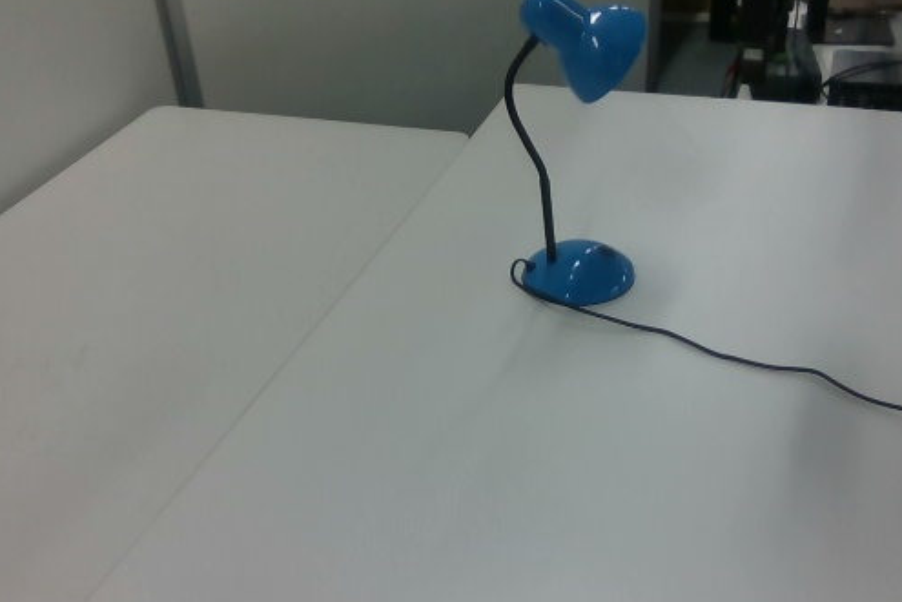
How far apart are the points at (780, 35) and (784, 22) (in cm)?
1.3
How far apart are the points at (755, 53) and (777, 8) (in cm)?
4.2
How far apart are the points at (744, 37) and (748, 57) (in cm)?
2.9
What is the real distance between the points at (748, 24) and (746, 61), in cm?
3.2
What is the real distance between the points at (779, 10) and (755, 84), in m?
0.068
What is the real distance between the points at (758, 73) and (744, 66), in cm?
1.6
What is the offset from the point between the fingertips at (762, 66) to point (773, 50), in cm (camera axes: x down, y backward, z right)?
-2.5, -3.0, 1.9
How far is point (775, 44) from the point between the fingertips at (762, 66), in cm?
4.4
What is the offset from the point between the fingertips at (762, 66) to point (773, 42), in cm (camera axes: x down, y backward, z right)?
-3.1, -2.6, 1.8
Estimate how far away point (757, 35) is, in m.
0.981
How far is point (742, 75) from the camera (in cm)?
102.1
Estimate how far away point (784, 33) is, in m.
1.082
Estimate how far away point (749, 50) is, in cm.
100.5
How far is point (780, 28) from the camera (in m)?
1.081
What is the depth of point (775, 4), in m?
0.995
